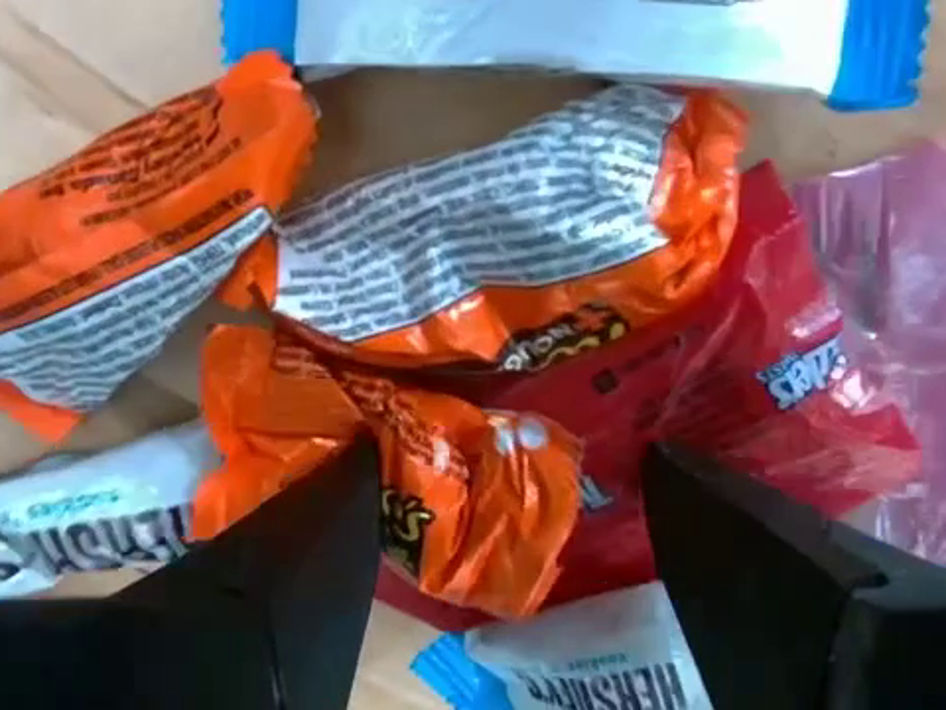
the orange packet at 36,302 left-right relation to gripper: left
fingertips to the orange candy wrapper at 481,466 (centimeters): 1.6
